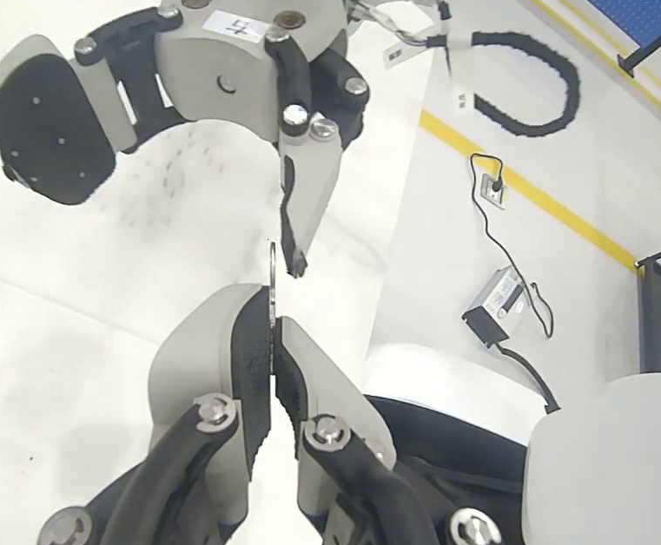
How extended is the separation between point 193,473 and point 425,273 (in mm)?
1400

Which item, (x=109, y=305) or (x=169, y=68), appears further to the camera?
(x=109, y=305)

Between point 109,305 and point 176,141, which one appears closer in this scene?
point 109,305

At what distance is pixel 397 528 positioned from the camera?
6.6 centimetres

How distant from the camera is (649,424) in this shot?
0.340 metres

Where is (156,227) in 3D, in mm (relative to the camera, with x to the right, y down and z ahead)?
(-123, -33, 289)

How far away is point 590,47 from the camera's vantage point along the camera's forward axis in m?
3.101

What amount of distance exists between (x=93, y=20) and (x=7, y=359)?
0.285 meters

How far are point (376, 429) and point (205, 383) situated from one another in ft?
0.132

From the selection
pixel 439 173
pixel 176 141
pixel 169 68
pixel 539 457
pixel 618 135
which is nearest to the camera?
pixel 169 68

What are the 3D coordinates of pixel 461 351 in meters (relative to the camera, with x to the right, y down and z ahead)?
(0.422, 0.254, 1.373)

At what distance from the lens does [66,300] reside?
0.784 ft

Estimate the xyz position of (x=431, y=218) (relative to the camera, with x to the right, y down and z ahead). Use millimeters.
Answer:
(351, -187, 1551)

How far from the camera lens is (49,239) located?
24.9cm

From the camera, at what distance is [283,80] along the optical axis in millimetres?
160

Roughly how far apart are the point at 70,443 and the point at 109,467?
2.6 cm

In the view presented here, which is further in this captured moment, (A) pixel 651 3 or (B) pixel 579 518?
(A) pixel 651 3

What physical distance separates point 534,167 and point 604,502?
196.6 centimetres

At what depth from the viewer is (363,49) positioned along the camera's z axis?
0.510 meters

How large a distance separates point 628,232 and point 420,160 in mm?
1339

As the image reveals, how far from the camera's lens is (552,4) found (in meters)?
3.004

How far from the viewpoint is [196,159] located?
0.329m

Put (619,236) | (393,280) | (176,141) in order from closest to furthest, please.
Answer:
(176,141), (393,280), (619,236)
